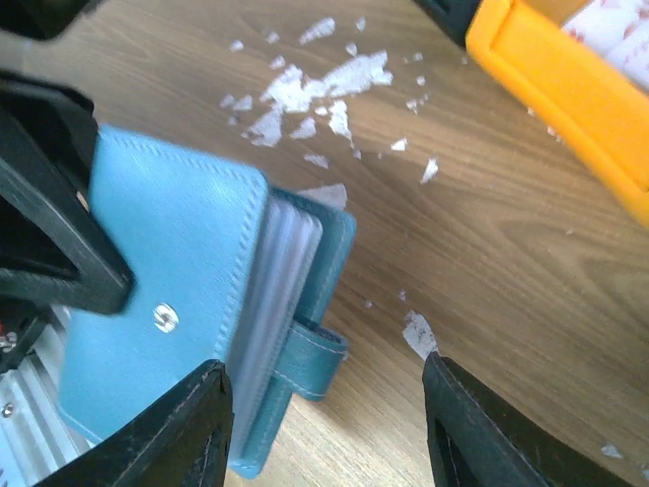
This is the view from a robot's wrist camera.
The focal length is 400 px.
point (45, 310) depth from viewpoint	0.305 metres
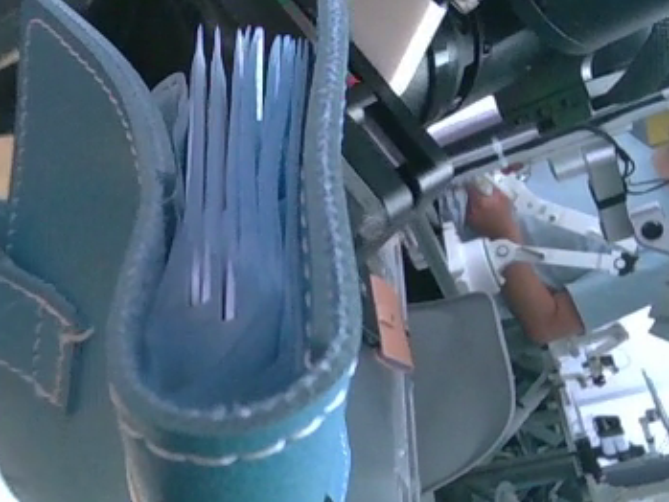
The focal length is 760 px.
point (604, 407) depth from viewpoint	4.103 metres
